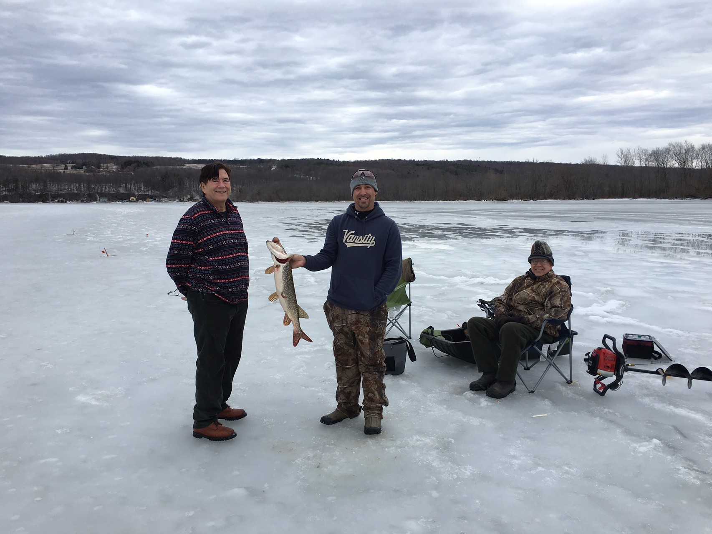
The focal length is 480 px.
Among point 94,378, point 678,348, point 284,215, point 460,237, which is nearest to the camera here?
point 94,378

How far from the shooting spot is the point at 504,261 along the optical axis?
11133 millimetres

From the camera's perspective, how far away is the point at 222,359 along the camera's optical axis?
3.36m

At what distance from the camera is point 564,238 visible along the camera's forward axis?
670 inches

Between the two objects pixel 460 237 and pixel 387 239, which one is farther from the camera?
pixel 460 237

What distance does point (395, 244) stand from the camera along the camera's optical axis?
3.42m

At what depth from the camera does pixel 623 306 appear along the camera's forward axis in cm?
696

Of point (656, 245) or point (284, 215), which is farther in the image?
point (284, 215)

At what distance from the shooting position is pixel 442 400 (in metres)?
4.10

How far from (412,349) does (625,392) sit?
6.26 feet

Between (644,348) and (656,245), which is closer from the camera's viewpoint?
(644,348)

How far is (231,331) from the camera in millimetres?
3486

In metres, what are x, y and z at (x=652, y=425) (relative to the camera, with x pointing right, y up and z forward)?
(2.26, -1.21, 3.67)

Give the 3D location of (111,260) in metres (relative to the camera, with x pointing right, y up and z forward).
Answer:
(-5.87, 0.17, 11.59)

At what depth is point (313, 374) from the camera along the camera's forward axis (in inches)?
181

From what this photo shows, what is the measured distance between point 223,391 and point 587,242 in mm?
14533

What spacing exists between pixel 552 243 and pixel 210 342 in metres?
14.2

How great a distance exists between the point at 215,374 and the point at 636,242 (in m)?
15.6

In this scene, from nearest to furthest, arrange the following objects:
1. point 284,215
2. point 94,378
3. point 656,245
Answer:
point 94,378 → point 656,245 → point 284,215

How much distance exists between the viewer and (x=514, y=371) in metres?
4.16

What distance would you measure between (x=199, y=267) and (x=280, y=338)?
256 centimetres

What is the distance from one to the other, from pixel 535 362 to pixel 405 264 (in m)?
1.70

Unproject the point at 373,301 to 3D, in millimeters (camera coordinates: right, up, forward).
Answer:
(120, -236, 3352)
